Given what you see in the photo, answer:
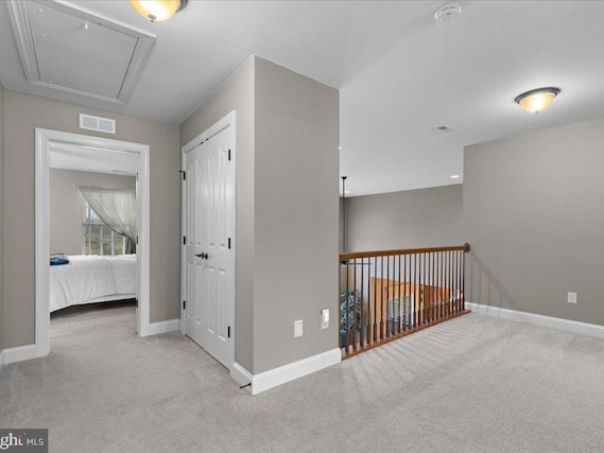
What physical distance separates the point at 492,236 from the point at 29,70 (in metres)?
5.01

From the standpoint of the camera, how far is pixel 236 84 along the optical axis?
2.45 m

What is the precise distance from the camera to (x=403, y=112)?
3.31 meters

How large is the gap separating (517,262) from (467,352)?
1.72 meters

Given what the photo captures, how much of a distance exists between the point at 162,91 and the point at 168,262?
1783 mm

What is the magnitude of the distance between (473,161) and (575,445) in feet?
11.6

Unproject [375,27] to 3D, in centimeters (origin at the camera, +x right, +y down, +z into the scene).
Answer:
(45, -121, 191)

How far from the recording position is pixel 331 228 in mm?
2650

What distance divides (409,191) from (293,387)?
8074mm

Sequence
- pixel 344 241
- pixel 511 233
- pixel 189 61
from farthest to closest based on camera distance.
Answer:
pixel 344 241
pixel 511 233
pixel 189 61

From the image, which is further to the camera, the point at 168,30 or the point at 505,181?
the point at 505,181

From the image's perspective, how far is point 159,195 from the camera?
3.54 meters

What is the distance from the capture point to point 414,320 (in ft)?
11.7

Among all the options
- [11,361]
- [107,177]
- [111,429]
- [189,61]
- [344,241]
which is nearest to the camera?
[111,429]

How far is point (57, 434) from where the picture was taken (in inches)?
69.7

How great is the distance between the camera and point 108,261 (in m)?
4.81

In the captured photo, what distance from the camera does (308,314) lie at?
8.13 ft

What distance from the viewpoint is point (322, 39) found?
2031 mm

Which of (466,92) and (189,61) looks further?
(466,92)

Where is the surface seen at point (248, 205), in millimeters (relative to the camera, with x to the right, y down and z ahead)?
(-374, -151, 2269)

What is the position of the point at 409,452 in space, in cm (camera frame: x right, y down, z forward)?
(54, 113, 156)

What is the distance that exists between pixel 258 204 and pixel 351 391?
144cm

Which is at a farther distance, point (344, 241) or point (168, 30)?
point (344, 241)
